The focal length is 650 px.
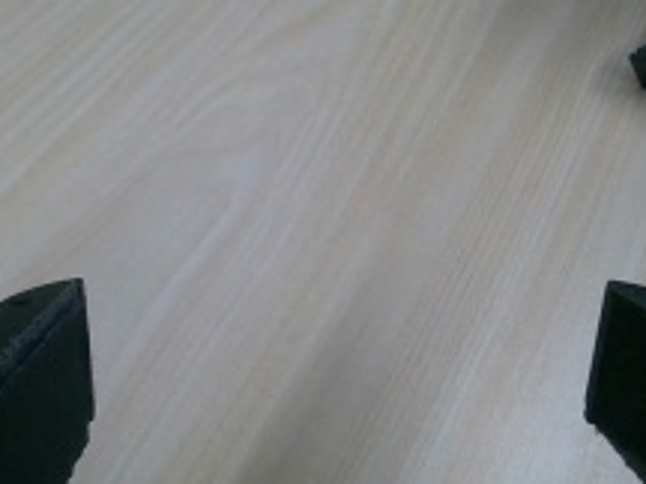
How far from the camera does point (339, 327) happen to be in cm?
19.0

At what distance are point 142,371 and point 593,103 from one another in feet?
0.631

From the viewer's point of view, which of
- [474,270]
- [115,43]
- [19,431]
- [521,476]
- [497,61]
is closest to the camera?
[19,431]

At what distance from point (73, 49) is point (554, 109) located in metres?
0.177

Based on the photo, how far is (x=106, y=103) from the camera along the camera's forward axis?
0.218 m

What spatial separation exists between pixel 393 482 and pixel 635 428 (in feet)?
0.310

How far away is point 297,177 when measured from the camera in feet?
0.704

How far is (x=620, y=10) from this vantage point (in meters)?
0.283

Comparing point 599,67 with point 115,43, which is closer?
point 115,43

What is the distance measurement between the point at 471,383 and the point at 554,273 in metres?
0.050

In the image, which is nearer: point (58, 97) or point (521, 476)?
point (521, 476)

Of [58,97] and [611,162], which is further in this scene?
[611,162]

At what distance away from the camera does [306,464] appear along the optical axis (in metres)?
0.169

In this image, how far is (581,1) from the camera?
11.13 inches

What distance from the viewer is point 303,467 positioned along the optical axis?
168 mm

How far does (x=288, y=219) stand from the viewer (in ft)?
0.676

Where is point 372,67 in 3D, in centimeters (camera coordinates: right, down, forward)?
(1.8, -6.5, 24.5)

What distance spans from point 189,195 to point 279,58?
6.9cm

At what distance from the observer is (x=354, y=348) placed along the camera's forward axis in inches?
7.39

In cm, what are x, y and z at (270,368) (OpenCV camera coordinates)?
(-1.5, 3.6, 18.1)

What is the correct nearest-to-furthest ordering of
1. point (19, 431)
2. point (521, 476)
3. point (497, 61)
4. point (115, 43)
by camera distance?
point (19, 431) < point (521, 476) < point (115, 43) < point (497, 61)

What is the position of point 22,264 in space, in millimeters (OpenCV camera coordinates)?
(-88, 7, 184)
